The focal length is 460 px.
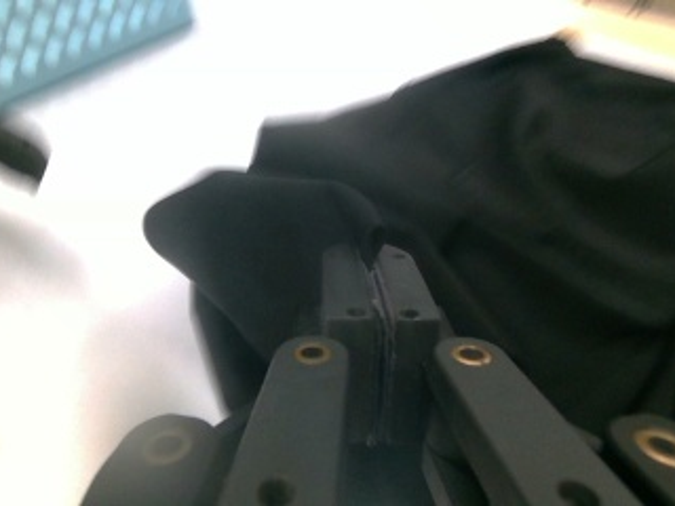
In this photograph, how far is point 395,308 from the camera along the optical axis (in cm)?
8.4

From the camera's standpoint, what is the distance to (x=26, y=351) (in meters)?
0.18

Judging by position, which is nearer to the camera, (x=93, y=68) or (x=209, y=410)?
(x=209, y=410)

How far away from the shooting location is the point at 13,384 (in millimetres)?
170

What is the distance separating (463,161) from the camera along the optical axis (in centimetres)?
21.9

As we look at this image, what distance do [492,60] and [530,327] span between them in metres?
0.16

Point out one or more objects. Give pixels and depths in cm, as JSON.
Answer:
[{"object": "black garment", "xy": [560, 190], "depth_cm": 20.3}]

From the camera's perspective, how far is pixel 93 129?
0.27 m

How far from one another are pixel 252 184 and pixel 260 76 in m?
0.15

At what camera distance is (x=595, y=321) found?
16.4 centimetres

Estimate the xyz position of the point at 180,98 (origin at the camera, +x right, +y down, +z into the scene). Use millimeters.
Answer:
(-99, -97, 283)

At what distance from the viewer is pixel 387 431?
0.08m

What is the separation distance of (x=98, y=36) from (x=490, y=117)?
0.25m

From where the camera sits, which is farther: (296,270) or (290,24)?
(290,24)

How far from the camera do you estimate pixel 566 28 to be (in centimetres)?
33.5

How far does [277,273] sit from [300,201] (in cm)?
2.8

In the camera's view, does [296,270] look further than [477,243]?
No

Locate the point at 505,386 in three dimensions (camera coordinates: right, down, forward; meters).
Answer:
(0.023, 0.019, 0.064)
